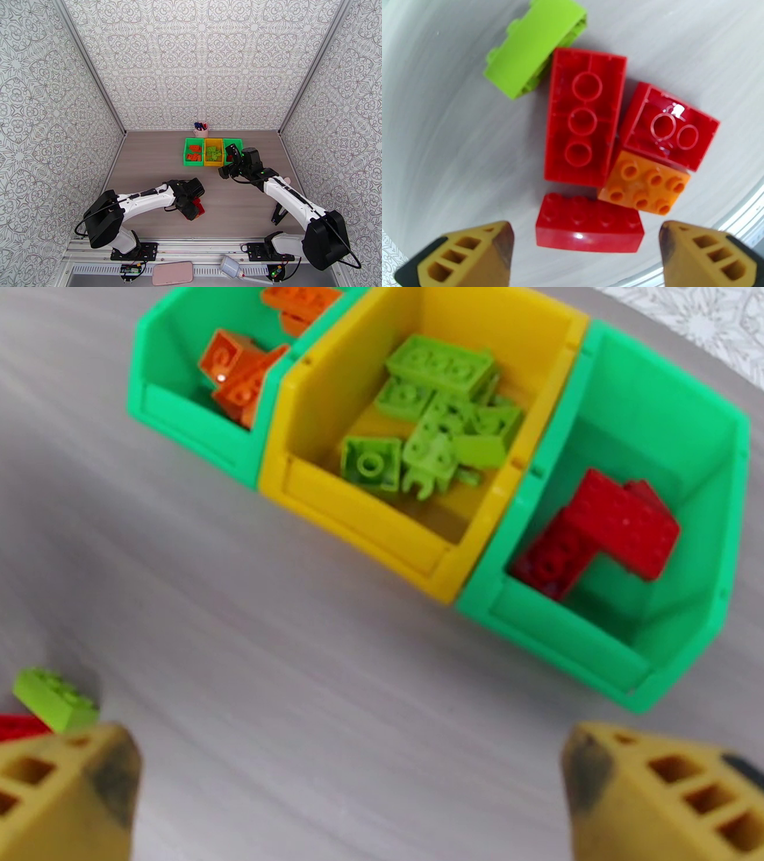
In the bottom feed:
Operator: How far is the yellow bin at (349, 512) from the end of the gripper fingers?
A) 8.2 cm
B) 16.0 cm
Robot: B
